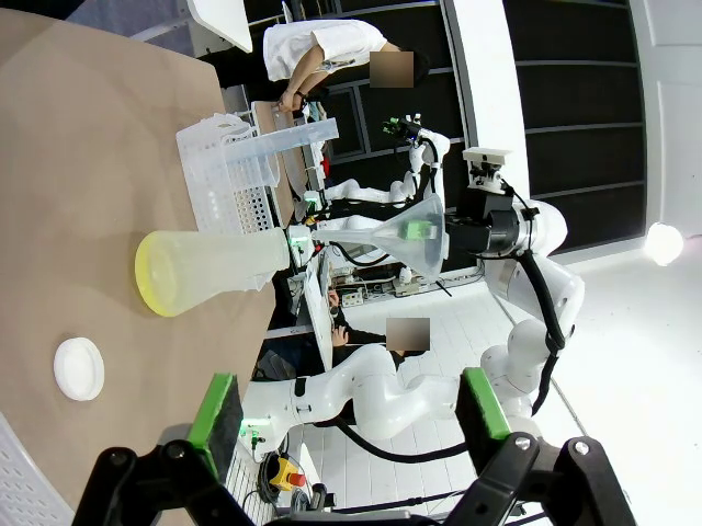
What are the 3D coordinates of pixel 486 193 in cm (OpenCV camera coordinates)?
(18.5, -10.2, 50.3)

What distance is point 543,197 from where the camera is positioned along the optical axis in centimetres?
436.5

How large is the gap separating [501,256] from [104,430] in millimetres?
534

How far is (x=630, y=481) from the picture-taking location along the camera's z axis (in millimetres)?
2060

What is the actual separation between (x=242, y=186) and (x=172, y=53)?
0.896 ft

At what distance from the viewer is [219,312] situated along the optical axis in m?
0.623

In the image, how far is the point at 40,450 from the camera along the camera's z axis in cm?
20.2

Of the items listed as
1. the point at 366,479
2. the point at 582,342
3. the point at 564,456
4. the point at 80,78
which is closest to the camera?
the point at 564,456

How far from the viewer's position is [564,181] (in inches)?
168.42

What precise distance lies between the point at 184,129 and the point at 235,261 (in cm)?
28.3

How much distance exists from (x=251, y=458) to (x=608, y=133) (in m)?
5.139

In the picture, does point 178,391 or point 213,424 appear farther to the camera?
point 178,391

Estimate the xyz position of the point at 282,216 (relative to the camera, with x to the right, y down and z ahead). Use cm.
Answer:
(-30.6, -24.9, 182.1)

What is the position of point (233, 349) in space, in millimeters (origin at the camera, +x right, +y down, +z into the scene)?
(-196, 135, 648)

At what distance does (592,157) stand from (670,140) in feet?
3.895

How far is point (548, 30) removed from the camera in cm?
343.9

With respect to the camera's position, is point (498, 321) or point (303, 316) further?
point (498, 321)

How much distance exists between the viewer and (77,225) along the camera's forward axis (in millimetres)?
305

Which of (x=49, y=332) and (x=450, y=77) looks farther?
(x=450, y=77)

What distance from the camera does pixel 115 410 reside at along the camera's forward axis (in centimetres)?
31.0

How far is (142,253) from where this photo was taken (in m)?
0.399

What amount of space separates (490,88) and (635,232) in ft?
10.325

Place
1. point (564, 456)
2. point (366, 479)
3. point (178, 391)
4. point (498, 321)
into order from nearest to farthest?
1. point (564, 456)
2. point (178, 391)
3. point (366, 479)
4. point (498, 321)
